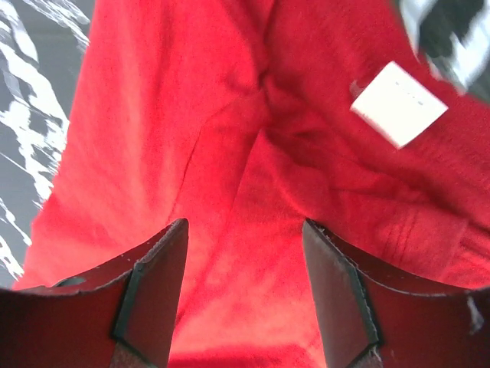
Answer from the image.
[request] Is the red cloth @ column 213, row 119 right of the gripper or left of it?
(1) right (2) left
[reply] (2)
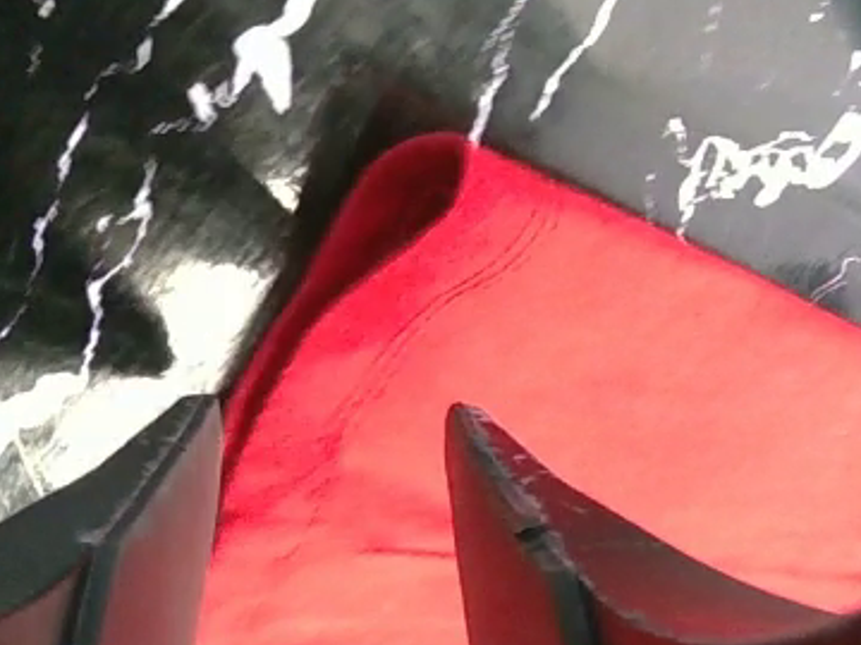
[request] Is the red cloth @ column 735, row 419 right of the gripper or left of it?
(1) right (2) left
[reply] (1)
